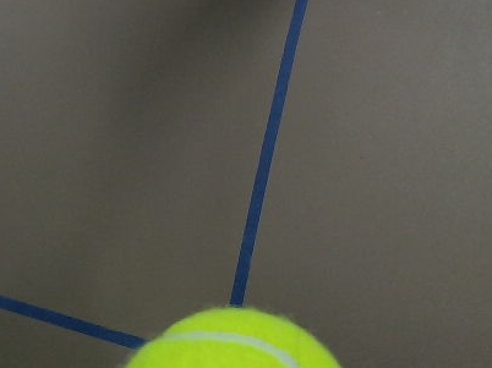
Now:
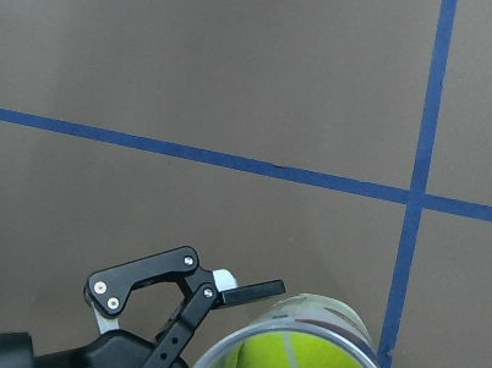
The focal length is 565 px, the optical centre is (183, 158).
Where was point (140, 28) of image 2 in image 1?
out of view
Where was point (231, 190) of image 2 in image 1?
[67, 349]
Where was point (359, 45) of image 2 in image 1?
[182, 222]
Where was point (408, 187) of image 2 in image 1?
hidden
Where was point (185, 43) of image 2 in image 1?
[36, 207]
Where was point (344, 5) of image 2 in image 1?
[172, 184]
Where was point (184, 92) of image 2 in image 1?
[32, 253]
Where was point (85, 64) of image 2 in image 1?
out of view
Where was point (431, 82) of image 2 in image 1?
[238, 261]
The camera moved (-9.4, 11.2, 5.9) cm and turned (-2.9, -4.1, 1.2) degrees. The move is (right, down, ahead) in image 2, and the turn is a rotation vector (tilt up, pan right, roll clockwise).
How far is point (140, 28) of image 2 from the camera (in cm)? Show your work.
In image 1: out of view, so can't triangulate
Estimated depth ≈ 46.0 cm
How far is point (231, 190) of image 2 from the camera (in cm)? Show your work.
In image 1: (67, 349)
Lens distortion: small
Without the rotation = (67, 349) rotated by (2.9, 4.1, -1.2) degrees = (114, 318)
Disparity in y = 318 − 190 = 128 px
Pixels from centre = 318 − 158 = 160 px
Depth = (focal length × move down − pixels from centre × move ahead) / disparity = (565 × 11.2 − 160 × 5.9) / 128 = (6328 − 944) / 128 = 5384 / 128 = 42.1 cm
